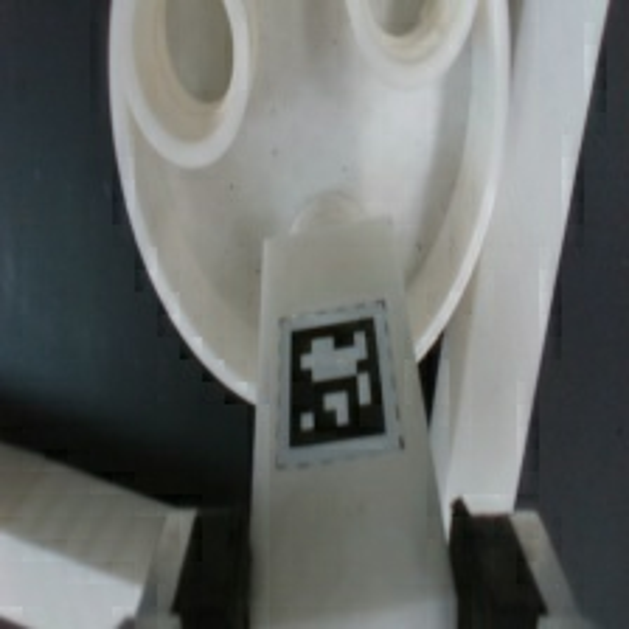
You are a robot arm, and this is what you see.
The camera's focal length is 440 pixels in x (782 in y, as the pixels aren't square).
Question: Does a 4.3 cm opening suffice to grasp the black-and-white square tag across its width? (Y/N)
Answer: Y

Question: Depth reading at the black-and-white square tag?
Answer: about 8.4 cm

